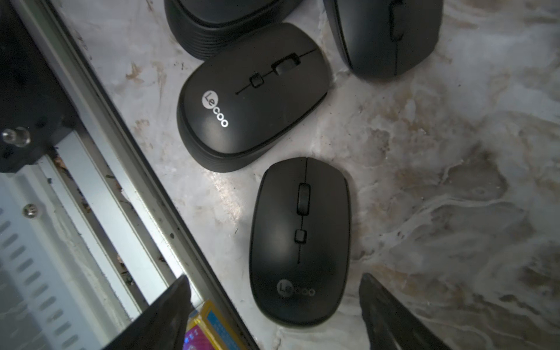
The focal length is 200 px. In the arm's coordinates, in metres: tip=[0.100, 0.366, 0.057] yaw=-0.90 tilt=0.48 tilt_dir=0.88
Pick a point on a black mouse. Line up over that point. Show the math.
Black mouse: at (298, 239)
Where the gripper would land: (279, 273)
Gap right in the picture ~ 0.010 m
Gap up in the picture ~ 0.018 m
Picture right, in the arm's axes = (cos(yaw), sin(yaw)) = (cos(-0.90), sin(-0.90)) = (0.622, -0.783)
Picture up, in the arm's axes = (-sin(yaw), cos(yaw)) = (0.783, 0.622)
Move = gap right * picture right + gap up * picture up = 0.010 * (0.622, -0.783) + 0.018 * (0.783, 0.622) = (0.020, 0.003) m
Target = tip + move = (0.100, 0.366) + (0.020, 0.003) = (0.120, 0.369) m
Distance to move = sqrt(0.020**2 + 0.003**2) = 0.02022 m
Lined up to begin with (within 0.02 m)? 0.02022 >= 0.02, so no
